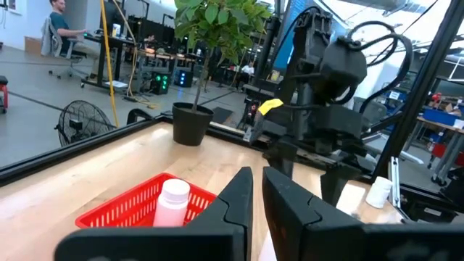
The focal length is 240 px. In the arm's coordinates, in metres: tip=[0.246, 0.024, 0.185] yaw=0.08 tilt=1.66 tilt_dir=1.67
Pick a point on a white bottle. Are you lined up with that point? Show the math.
White bottle: pixel (172, 199)
Spot straight below the gripper: below the image
Offset right in the image ~ -0.056 m
Offset up in the image ~ 0.166 m
Image right, in the arm's axes = (cos(yaw), sin(yaw)) = (cos(0.08), sin(0.08)) = (0.997, 0.080)
Image up, in the arm's axes = (-sin(yaw), cos(yaw)) = (-0.080, 0.997)
Move = offset right * image right + offset up * image up = -0.056 * (0.997, 0.080) + 0.166 * (-0.080, 0.997) = (-0.069, 0.161) m
Goal = tip + move = (0.246, 0.024) + (-0.069, 0.161) = (0.177, 0.185) m
Distance to move = sqrt((-0.069)**2 + 0.161**2) = 0.175 m
Lined up (within 0.02 m)? 0.175 >= 0.02, so no
